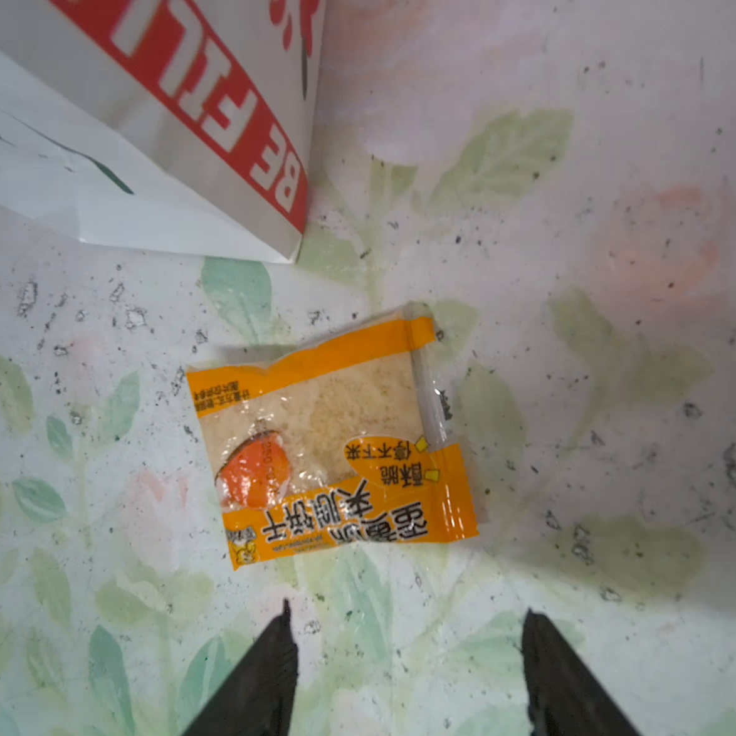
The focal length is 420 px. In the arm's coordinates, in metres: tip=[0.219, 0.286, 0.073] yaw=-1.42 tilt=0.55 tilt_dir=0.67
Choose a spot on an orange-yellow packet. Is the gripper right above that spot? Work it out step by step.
Orange-yellow packet: at (338, 463)
Spot straight below the gripper: (453, 545)
Gap right in the picture ≈ -0.038 m
Gap up in the picture ≈ 0.029 m
Picture right, in the arm's axes = (cos(yaw), sin(yaw)) = (cos(-1.42), sin(-1.42)) = (0.150, -0.989)
Picture up, in the arm's axes = (-sin(yaw), cos(yaw)) = (0.989, 0.150)
Move = gap right × picture right + gap up × picture up = -0.038 × (0.150, -0.989) + 0.029 × (0.989, 0.150) = (0.023, 0.042) m
New position = tip + move = (0.219, 0.286) + (0.023, 0.042) = (0.242, 0.328) m
Distance to move = √(0.023² + 0.042²) = 0.048 m
Lined up (within 0.02 m)? 0.048 ≥ 0.02, so no
